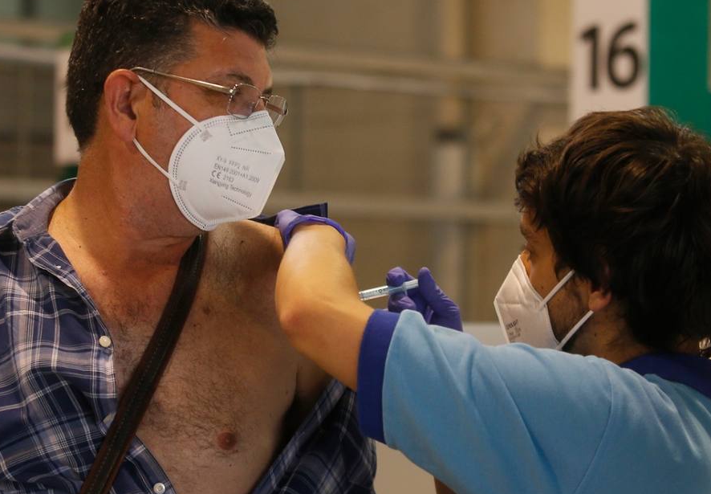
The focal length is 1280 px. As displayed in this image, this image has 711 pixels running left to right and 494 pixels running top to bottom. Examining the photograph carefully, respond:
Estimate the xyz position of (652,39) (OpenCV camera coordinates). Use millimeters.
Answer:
(903, -629, 3973)

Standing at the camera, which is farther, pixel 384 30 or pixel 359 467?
pixel 384 30

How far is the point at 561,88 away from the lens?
6.40m

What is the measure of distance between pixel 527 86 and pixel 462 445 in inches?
215

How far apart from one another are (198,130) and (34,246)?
0.26 meters

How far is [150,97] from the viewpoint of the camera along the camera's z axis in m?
1.68

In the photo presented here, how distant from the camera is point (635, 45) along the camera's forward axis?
4.00 m

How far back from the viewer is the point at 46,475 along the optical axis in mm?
1533

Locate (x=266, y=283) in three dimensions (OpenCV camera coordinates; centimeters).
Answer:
(-12, 5, 175)

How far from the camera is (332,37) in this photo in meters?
7.41

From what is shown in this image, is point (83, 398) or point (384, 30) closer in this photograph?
point (83, 398)

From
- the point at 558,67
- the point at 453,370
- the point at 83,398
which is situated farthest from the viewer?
the point at 558,67

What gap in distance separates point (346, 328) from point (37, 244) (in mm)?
576

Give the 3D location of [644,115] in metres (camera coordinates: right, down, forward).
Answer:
(0.31, -0.14, 1.39)

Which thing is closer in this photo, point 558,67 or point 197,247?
point 197,247

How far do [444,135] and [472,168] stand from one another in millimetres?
230

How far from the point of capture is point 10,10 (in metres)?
7.16

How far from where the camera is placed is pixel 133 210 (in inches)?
66.4

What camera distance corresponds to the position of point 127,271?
1.71 meters

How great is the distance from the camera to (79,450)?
1.54m

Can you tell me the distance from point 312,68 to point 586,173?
479 centimetres

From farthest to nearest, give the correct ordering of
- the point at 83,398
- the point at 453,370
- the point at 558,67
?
the point at 558,67
the point at 83,398
the point at 453,370

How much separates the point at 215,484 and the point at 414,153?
18.1ft
